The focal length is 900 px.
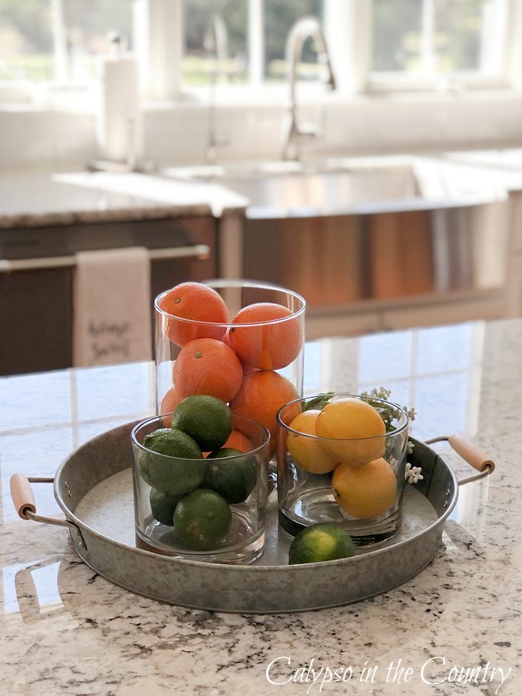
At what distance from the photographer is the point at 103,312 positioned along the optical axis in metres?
2.23

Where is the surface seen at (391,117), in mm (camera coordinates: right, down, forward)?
(490, -867, 3396)

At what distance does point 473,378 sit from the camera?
1.19 meters

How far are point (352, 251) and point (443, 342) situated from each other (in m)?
1.19

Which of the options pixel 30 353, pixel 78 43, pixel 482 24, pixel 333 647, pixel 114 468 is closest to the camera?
pixel 333 647

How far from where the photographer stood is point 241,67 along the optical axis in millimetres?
3274

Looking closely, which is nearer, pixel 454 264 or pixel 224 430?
pixel 224 430

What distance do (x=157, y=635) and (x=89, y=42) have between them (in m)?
2.74

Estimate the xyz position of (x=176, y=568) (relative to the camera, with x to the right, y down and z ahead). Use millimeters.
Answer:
(-62, 161, 660)

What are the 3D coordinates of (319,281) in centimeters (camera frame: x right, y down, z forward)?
(16, -18, 248)

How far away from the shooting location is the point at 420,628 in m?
0.65

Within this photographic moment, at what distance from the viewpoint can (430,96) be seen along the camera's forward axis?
3.50 m

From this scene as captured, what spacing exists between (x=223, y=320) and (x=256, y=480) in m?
0.16

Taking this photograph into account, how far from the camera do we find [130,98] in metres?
2.77

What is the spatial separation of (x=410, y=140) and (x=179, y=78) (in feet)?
3.01

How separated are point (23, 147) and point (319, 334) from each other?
1.17m

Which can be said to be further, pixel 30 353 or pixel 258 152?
pixel 258 152

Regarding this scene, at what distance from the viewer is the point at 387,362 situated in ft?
4.08

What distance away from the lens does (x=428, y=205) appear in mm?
2525

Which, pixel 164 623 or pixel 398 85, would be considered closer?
pixel 164 623

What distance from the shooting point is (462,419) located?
1052 mm

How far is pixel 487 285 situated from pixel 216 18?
1.35 m

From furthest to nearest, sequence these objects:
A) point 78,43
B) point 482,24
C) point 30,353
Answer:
point 482,24, point 78,43, point 30,353
